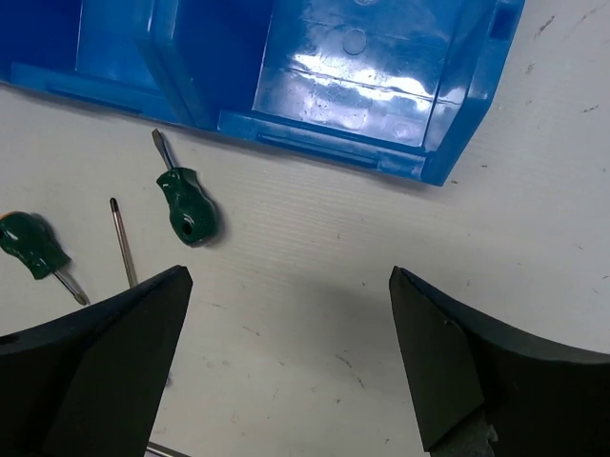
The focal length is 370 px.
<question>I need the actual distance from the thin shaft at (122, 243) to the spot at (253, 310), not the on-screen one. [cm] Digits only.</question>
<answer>12.5</answer>
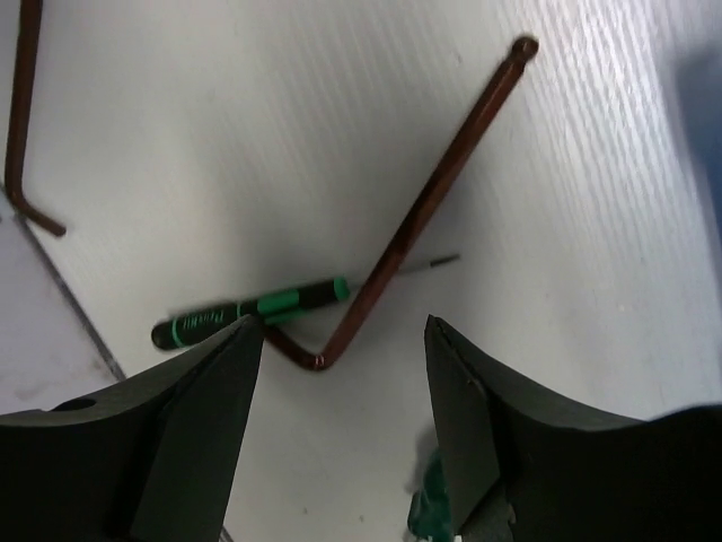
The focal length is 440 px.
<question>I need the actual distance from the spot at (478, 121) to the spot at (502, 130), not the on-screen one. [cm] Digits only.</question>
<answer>0.9</answer>
